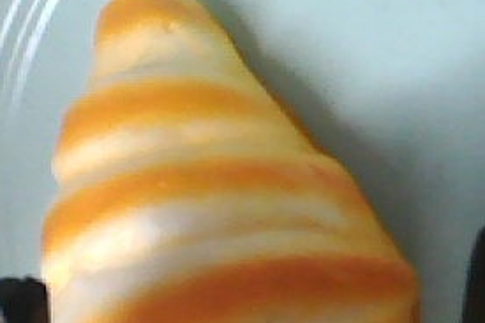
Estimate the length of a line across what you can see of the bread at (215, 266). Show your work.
Actual size ≈ 6.9 cm
Endpoints: (44, 266), (410, 266)
Size in pixels = 410 − 44 = 366 px
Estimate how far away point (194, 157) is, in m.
0.16
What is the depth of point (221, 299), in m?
0.14
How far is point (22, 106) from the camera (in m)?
0.24
